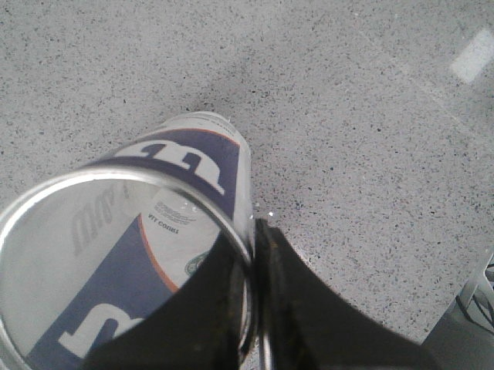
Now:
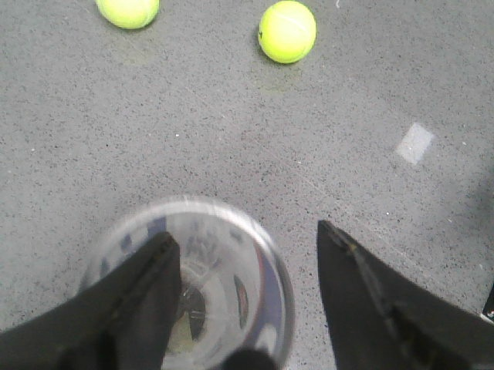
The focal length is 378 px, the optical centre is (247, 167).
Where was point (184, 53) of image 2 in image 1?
out of view
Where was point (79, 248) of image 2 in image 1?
[122, 78]
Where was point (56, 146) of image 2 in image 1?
out of view
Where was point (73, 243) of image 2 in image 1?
[117, 73]
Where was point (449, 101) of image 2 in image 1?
out of view
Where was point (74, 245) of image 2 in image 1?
[117, 75]
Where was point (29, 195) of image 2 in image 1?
[73, 21]
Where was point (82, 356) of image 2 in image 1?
on the gripper
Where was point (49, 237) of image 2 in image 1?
[93, 64]
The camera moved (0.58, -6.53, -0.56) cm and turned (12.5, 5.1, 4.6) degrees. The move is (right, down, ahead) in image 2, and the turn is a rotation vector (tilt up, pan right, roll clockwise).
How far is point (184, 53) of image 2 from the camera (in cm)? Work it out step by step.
Match in image 1: out of view, so can't triangulate
Estimated depth ≈ 43.5 cm
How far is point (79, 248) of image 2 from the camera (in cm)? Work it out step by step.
Match in image 1: (122, 78)
Lens distortion: small
With the camera's turn undone = (122, 78) rotated by (-12.5, -5.1, -4.6) degrees = (83, 172)
Disparity in y = 172 − 248 = -76 px
Pixels from centre = 172 − 167 = 5 px
Depth = (focal length × move down − pixels from centre × move ahead) ÷ disparity = (378 × (-6.53) − 5 × (-0.56)) ÷ (-76) = (-2468.34 − (-2.8)) ÷ (-76) = -2465.54 ÷ (-76) = 32.4 cm
